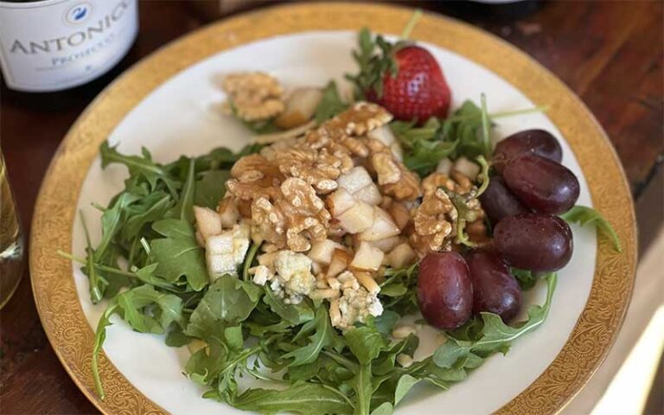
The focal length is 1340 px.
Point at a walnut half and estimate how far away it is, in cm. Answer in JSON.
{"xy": [254, 95], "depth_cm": 56.5}
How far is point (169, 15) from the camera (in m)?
0.63
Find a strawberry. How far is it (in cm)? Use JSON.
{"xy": [400, 79], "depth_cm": 54.6}
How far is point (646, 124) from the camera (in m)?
0.58
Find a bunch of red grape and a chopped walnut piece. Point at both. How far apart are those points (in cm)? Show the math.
Bunch of red grape: at (513, 235), depth ≈ 49.1 cm
Chopped walnut piece: at (348, 130), depth ≈ 52.1 cm
Offset across the image ≈ 7.2 cm
Depth offset = 52.1 - 49.1 = 3.0 cm
Distance = √(offset across the image² + depth offset²) = √(7.2² + 3.0²) = 7.8 cm
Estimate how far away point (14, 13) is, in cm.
52.0
